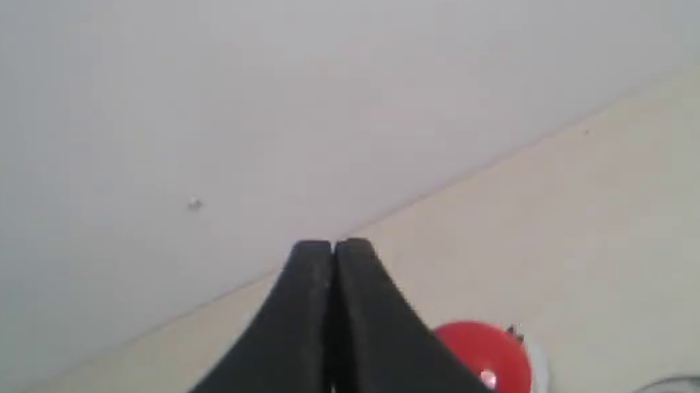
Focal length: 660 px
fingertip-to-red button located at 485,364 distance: 30 cm
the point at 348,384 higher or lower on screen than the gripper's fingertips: lower
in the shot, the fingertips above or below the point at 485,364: above
